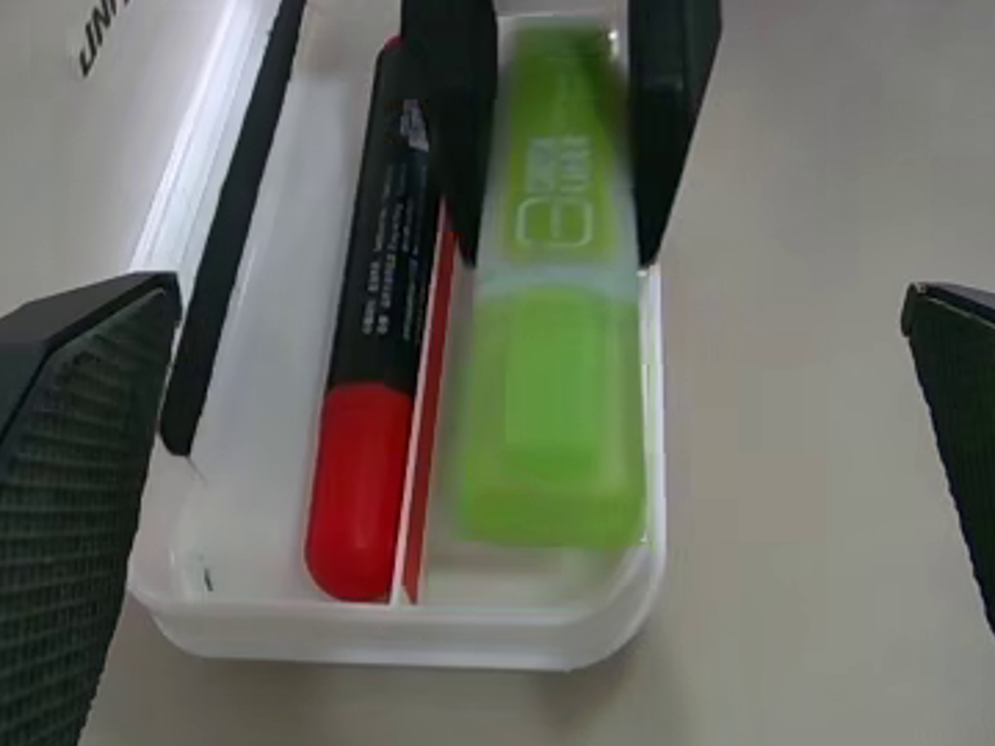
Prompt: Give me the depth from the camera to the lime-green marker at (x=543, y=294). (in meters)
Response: Approximately 0.17 meters.

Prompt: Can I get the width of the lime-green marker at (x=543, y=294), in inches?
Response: Approximately 1 inch.

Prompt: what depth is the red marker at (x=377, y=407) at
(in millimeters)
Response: Approximately 183 millimeters.

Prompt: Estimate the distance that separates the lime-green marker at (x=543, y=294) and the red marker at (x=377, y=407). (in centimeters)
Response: Approximately 4 centimeters.

